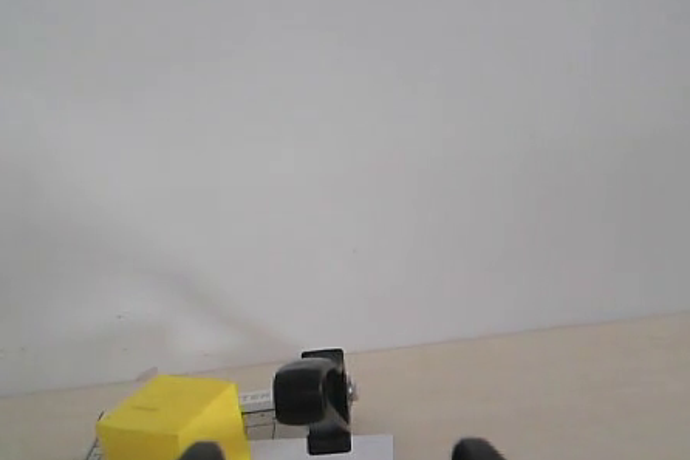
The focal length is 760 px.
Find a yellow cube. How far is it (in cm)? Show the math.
Location: (174, 414)
Edges: (102, 452), (242, 418)
Size in the image = √((242 − 102)² + (452 − 418)²) = 144 px
Physical size ≈ 8.4 cm
Distance from the camera = focal length × physical size / size in the image = 760 × 8.4 / 144 = 44.3 cm
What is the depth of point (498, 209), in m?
0.655
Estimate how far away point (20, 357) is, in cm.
71.5
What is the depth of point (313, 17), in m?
0.589
